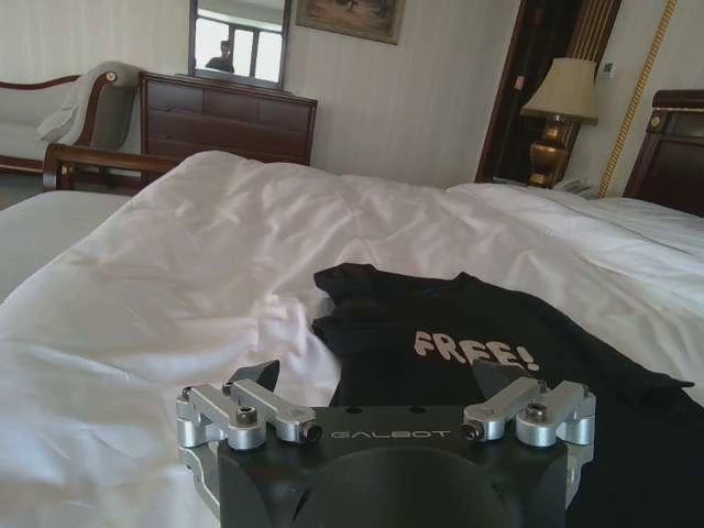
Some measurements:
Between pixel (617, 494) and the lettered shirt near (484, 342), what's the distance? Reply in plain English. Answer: Going straight from pixel (617, 494) to the lettered shirt near (484, 342) covers 23.0 centimetres.
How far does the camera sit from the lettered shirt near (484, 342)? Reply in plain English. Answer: Looking through the camera, the lettered shirt near (484, 342) is about 55.9 centimetres away.
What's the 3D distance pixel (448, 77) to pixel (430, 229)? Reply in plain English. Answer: The straight-line distance between pixel (448, 77) and pixel (430, 229) is 296.6 centimetres.
